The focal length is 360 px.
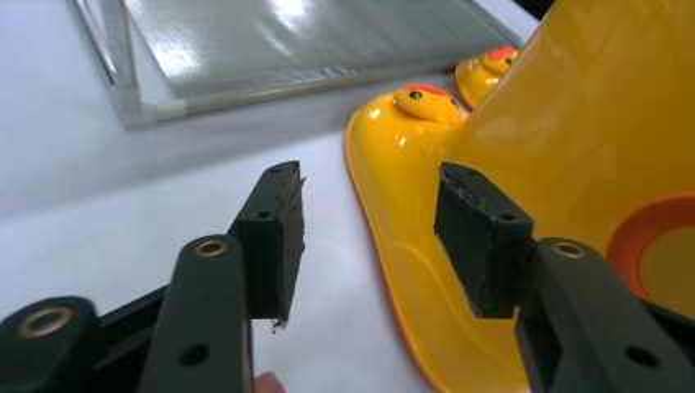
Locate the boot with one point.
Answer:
(525, 154)

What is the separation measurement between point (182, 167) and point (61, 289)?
0.08 meters

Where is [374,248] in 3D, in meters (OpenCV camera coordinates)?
(0.016, 0.031, 0.213)

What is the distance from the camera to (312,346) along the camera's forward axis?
6.63 inches

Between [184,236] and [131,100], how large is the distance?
0.277 feet

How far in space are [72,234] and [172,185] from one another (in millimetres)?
50

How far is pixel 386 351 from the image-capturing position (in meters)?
0.18

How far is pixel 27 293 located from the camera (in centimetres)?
14.4

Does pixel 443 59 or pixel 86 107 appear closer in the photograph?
pixel 86 107

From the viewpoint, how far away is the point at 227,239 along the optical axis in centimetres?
7.7

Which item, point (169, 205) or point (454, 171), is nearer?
point (454, 171)

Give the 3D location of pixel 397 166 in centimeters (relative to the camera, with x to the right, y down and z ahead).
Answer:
(2.9, -1.8, 20.8)

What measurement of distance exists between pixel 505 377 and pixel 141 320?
5.94 inches

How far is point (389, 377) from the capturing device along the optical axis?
0.562ft

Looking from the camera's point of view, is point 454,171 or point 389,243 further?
point 389,243

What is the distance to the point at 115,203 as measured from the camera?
0.18m

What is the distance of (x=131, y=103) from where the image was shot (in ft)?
0.65

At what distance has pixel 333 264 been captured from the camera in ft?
0.65
